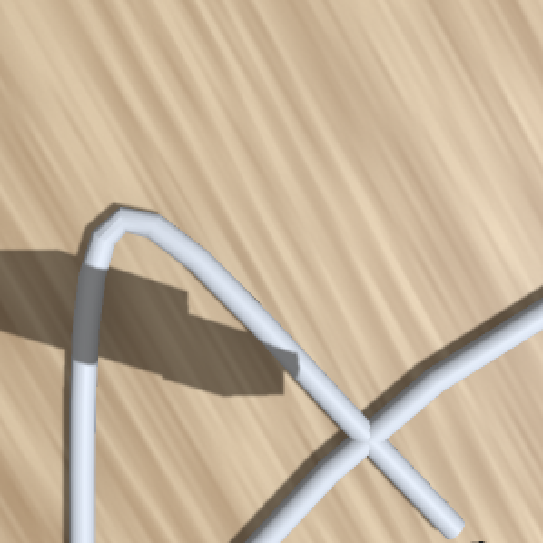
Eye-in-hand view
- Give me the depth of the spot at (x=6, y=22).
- approximately 186 mm
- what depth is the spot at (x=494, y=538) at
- approximately 208 mm
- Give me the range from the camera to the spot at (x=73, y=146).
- approximately 191 mm
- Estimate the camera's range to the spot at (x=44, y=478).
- approximately 202 mm
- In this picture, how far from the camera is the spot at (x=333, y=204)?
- approximately 195 mm
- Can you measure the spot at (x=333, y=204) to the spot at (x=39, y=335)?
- approximately 72 mm
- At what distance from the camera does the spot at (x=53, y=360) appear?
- approximately 198 mm
